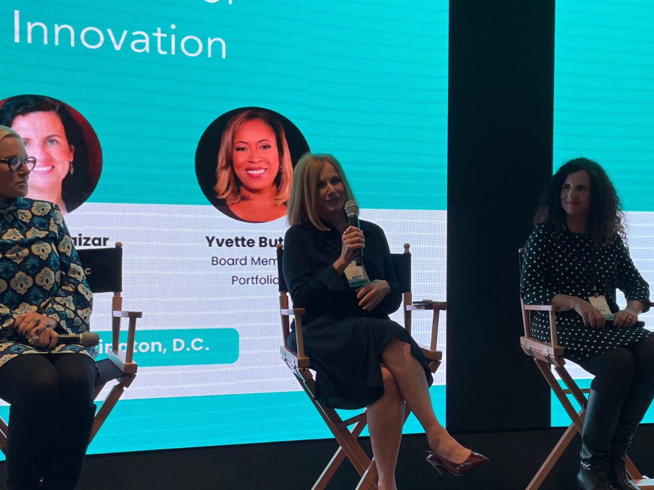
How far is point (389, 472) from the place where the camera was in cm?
273

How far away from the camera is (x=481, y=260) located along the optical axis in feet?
12.5

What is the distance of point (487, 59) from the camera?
3.82 metres

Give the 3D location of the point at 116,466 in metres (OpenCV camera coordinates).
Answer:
(-0.85, 0.91, 3.44)

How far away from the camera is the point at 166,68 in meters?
3.54

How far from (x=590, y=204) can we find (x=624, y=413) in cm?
90

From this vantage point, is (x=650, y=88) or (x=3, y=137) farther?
(x=650, y=88)

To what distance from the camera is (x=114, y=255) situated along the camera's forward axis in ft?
9.93

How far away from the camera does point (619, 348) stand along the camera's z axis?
3031 millimetres

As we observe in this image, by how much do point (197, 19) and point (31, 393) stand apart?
1.80m

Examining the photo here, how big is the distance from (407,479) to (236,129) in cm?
173

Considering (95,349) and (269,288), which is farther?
(269,288)

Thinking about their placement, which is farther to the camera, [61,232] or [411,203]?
[411,203]

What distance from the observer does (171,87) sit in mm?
3545

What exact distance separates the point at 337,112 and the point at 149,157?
2.72 feet

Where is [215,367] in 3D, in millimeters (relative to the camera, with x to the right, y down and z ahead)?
(-468, 523, 3552)

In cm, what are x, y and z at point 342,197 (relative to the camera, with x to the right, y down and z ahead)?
(6, -18, 309)

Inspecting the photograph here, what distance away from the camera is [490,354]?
3.80 m

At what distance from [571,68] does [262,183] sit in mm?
1589

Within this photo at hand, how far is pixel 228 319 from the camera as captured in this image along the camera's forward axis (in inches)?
140

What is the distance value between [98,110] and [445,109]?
59.6 inches
